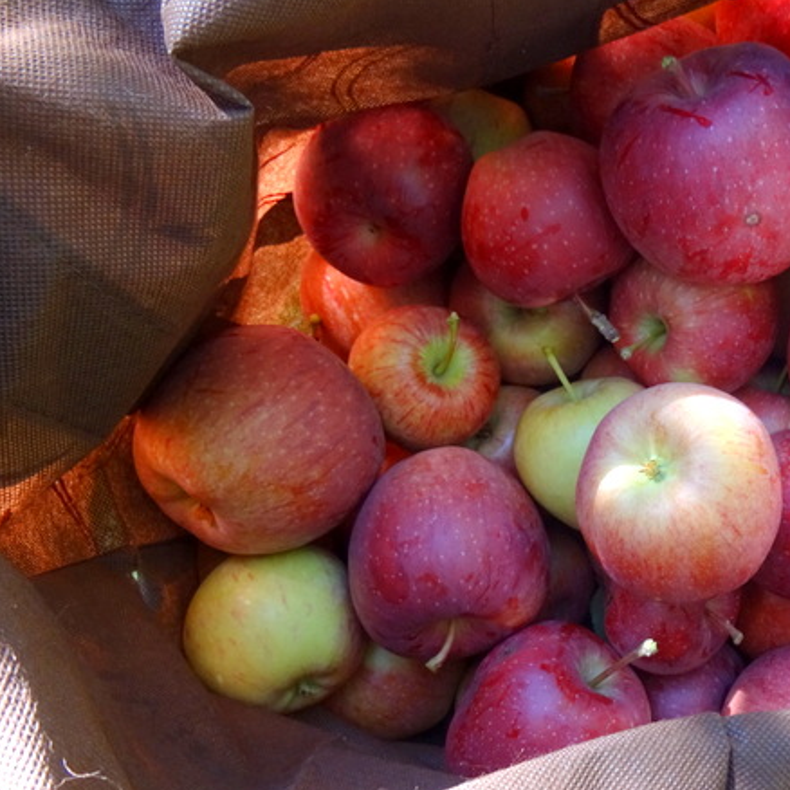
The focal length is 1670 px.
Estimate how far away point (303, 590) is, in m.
0.573
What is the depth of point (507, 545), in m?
0.555
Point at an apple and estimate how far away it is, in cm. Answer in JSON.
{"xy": [257, 440], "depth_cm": 54.2}
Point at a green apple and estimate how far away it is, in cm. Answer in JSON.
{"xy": [275, 628], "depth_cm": 56.0}
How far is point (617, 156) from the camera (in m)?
0.558
